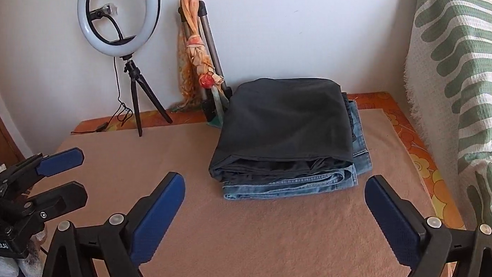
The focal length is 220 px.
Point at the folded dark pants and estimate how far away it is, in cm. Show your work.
Position in the image: (285, 126)
Edge pixels: (221, 131), (351, 130)
Size in pixels = sqrt((351 - 221)^2 + (131 - 130)^2) = 130 px
Real size ≈ 21.2 cm
Distance = focal length * real size / size in pixels = 220 * 21.2 / 130 = 35.9 cm
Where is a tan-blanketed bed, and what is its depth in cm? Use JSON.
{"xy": [271, 254], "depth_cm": 25.7}
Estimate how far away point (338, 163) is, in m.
0.30
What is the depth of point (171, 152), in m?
0.45
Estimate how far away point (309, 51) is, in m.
0.50
